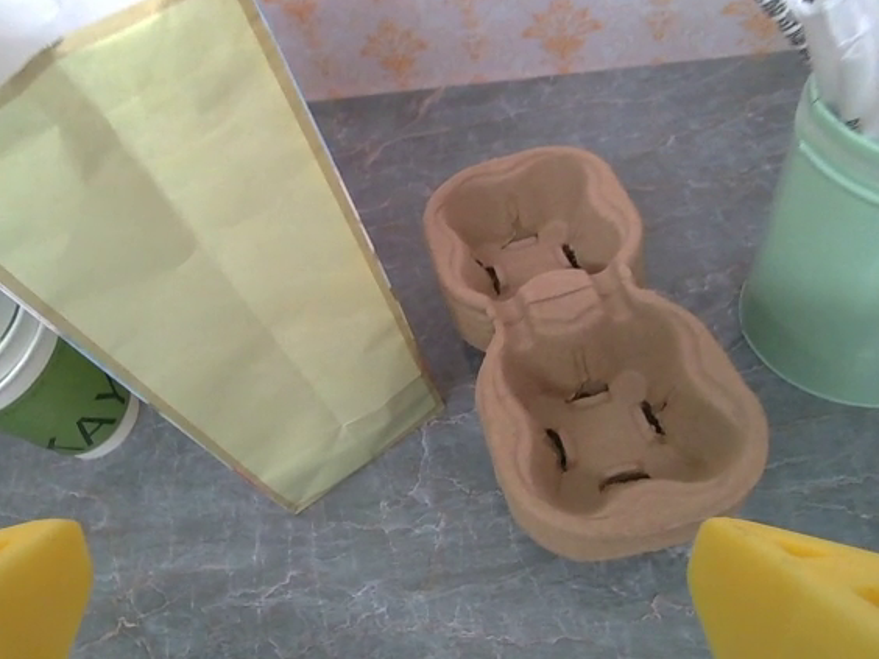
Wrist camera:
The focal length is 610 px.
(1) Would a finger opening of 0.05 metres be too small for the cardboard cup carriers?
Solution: Yes
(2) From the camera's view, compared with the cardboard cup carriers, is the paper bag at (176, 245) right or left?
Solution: left
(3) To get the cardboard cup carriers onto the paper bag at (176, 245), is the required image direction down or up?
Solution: up
